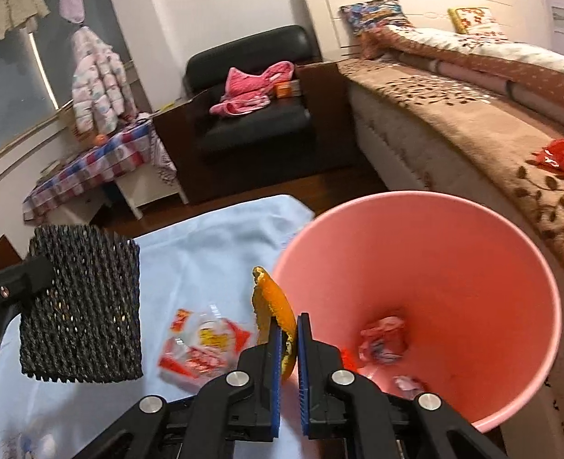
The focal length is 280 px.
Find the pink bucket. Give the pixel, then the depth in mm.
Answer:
(446,246), 257 mm

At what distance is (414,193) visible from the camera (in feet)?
0.824

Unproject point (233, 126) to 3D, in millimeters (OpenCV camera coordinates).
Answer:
(-236, -501, 1286)

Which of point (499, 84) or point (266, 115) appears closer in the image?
point (499, 84)

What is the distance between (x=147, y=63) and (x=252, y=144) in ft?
3.724

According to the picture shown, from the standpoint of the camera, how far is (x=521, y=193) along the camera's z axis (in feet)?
0.878

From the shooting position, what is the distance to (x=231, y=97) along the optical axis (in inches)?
56.35

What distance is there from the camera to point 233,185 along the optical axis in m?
1.434

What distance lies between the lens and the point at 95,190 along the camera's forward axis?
1837mm

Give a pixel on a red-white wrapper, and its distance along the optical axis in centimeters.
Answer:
[204,348], 19.8 centimeters

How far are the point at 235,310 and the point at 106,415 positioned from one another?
0.169 meters

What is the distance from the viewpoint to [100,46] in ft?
4.011

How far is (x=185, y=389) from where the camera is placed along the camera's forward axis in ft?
0.629

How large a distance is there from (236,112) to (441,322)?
132.1 cm

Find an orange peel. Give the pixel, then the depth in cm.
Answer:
(271,304), 11.4 cm

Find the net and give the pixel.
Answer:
(81, 311)

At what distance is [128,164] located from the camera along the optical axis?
53.09 inches

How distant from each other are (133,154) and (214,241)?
4.270ft

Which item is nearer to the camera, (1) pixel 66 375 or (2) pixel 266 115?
(1) pixel 66 375

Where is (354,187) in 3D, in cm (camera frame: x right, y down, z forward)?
(32.7, -19.3, 123.8)

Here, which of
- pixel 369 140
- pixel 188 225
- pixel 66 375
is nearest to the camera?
pixel 66 375
